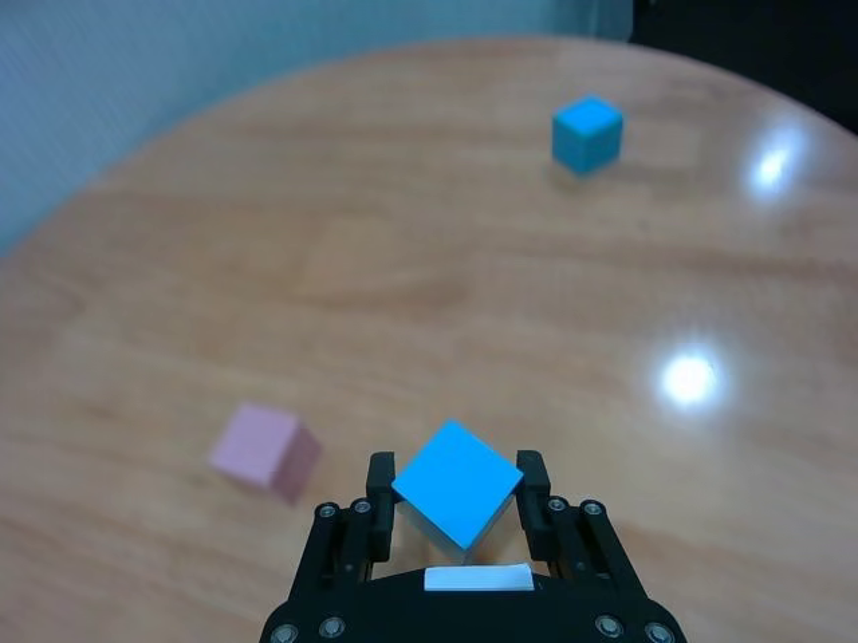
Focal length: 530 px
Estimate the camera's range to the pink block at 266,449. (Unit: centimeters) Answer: That's 21 cm.
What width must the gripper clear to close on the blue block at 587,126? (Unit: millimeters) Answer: About 40 mm.
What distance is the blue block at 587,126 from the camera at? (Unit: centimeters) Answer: That's 30 cm.
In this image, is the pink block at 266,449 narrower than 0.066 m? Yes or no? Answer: yes
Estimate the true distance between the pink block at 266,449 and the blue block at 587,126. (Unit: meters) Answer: They're about 0.25 m apart.
